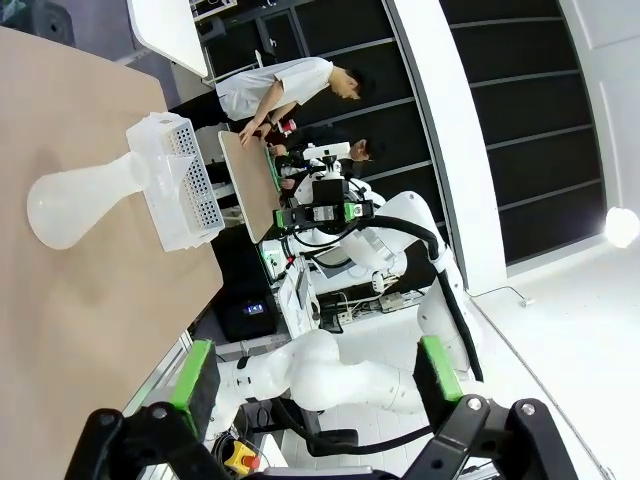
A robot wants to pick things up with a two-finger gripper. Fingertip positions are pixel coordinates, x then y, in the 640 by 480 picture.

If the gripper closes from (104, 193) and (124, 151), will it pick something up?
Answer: Yes

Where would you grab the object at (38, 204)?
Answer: [[100, 158], [131, 207]]

